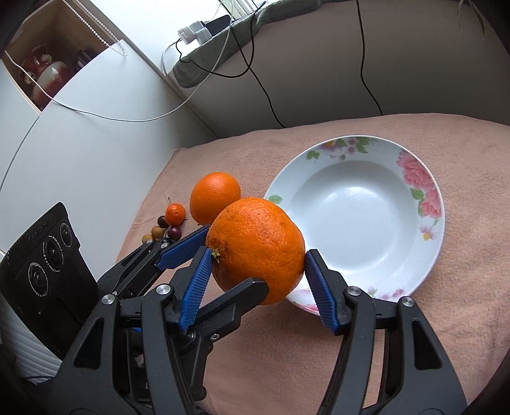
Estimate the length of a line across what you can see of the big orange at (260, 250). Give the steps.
Physical size ≈ 6.3 cm
Opposite edges: (208, 232), (303, 266)
Size in pixels = sqrt((303 - 208)^2 + (266 - 232)^2) = 101 px
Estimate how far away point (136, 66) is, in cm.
37.0
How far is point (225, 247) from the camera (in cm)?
11.0
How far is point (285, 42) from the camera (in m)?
0.276
